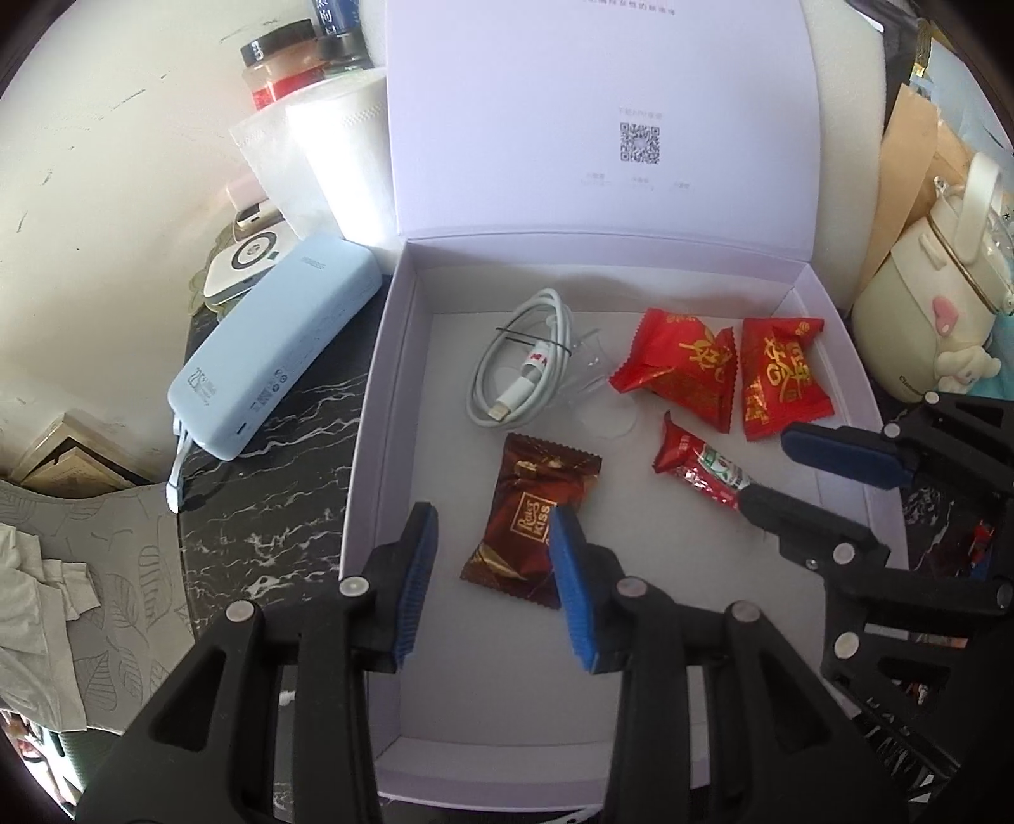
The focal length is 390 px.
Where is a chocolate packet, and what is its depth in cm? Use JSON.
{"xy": [540, 476], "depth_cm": 15.6}
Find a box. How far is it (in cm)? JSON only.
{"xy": [494, 716], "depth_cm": 12.5}
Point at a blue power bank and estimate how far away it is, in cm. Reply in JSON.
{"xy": [230, 385], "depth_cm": 17.6}
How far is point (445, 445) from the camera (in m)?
0.180
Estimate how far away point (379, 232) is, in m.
0.203
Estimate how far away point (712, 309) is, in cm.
19.9
